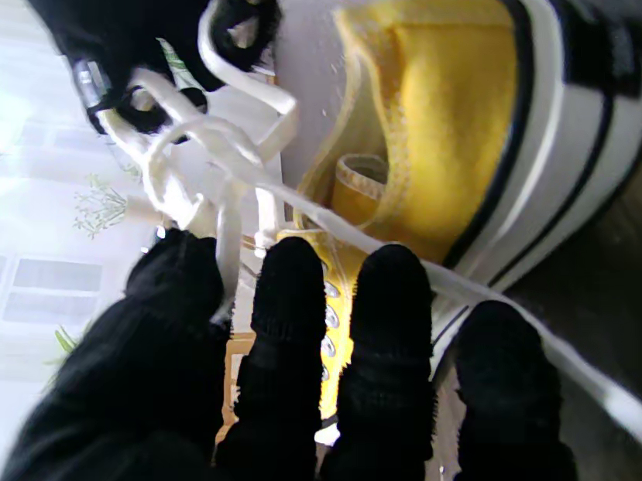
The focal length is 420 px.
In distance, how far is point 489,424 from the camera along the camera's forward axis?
3.93 inches

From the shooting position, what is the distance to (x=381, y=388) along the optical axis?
0.326 feet

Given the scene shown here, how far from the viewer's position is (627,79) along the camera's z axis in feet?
0.338

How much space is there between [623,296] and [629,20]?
2.65 inches

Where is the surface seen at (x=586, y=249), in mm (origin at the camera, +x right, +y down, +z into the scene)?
(70, 2, 123)

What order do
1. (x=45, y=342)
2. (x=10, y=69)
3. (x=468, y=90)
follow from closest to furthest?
(x=468, y=90), (x=45, y=342), (x=10, y=69)

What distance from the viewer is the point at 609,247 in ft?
0.383

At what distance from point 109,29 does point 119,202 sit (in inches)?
15.63

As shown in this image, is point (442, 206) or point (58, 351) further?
point (58, 351)

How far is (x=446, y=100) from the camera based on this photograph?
96mm

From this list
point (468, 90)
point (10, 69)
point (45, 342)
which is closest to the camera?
point (468, 90)

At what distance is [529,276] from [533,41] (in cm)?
7.2

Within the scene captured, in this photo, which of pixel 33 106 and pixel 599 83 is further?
pixel 33 106

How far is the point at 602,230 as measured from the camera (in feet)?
0.391

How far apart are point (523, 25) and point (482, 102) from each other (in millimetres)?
19

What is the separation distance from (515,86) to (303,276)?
0.208 ft

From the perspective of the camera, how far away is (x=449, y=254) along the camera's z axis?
0.116 meters

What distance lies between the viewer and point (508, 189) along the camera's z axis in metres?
0.102

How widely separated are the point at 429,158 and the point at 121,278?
17.53 inches

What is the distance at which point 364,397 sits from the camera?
0.100m

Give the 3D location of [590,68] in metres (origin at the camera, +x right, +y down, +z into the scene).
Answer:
(0.057, -0.037, 0.100)

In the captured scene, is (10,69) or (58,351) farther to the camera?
(10,69)

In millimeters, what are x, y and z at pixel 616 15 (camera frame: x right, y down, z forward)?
(74, -57, 118)
